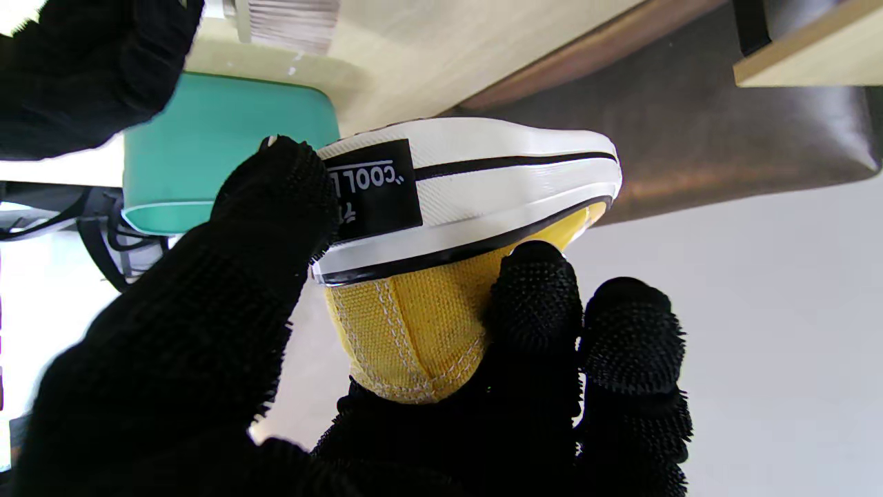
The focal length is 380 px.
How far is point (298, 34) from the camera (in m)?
0.38
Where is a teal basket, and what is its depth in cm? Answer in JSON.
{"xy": [225, 112], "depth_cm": 38.9}
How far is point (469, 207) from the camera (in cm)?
11.3
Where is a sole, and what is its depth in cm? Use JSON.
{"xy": [498, 177], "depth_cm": 11.9}
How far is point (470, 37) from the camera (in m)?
0.41
